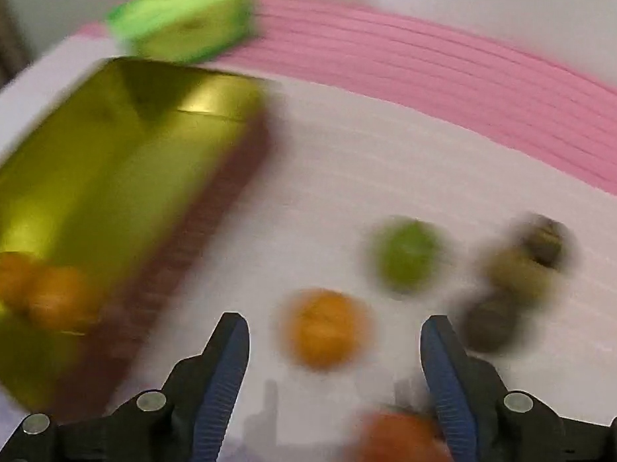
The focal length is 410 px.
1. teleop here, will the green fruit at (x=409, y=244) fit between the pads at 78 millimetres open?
Yes
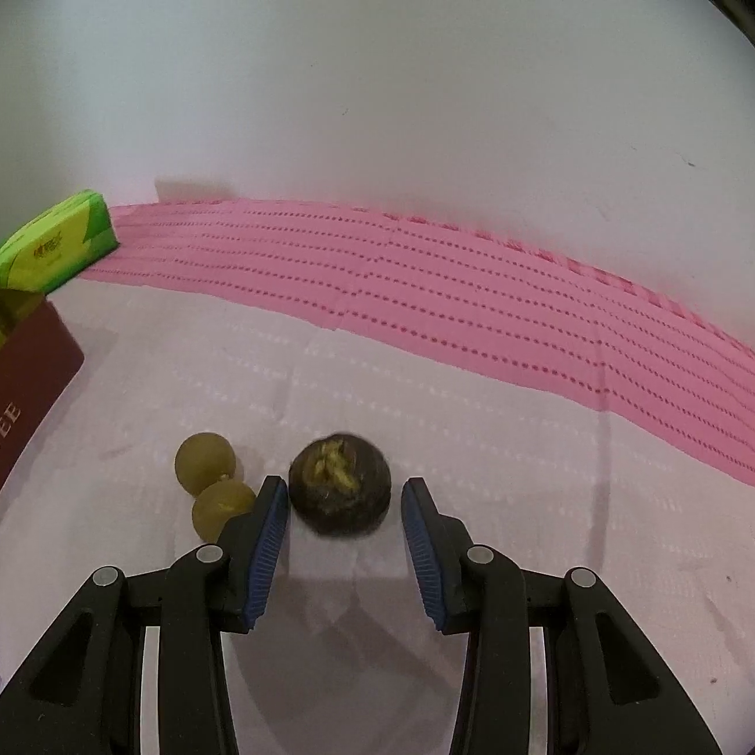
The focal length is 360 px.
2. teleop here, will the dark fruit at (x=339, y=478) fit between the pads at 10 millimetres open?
No
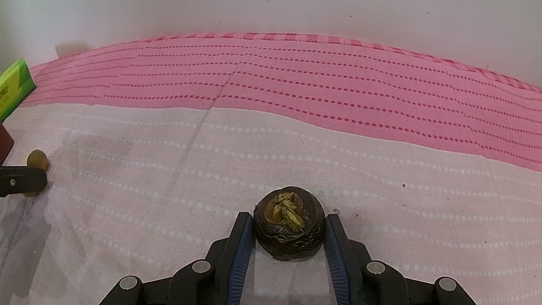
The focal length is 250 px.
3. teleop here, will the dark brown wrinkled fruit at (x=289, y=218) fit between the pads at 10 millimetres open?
No
